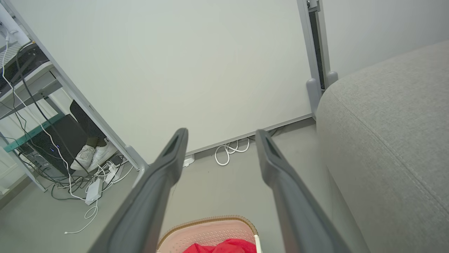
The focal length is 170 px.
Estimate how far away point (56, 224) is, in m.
1.04
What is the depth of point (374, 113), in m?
0.28
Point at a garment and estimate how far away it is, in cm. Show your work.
Pixel: (88, 125)
Endpoints: (70, 105), (99, 138)
Apparent span = sqrt((99 - 70)**2 + (138 - 105)**2) = 44 px
True span ~ 41.4 cm
Depth = focal length * true span / apparent span = 170 * 41.4 / 44 = 160.0 cm
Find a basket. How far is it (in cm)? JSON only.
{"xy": [206, 231], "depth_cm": 48.7}
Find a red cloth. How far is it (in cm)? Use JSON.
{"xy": [239, 242], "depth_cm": 46.2}
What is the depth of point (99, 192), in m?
1.09
